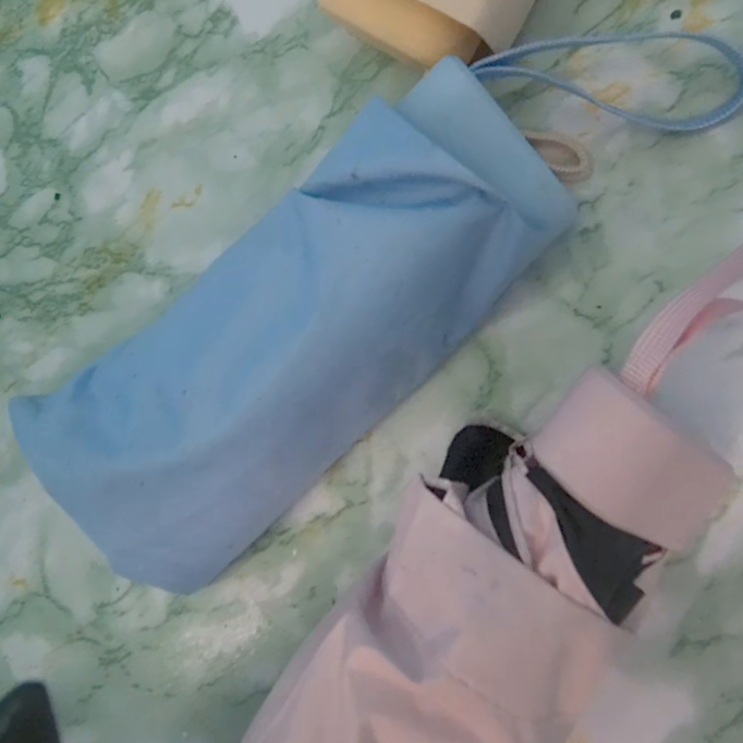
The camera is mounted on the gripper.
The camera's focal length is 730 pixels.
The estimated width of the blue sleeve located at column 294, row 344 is 6.4 cm.
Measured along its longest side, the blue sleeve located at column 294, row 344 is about 15.5 cm.
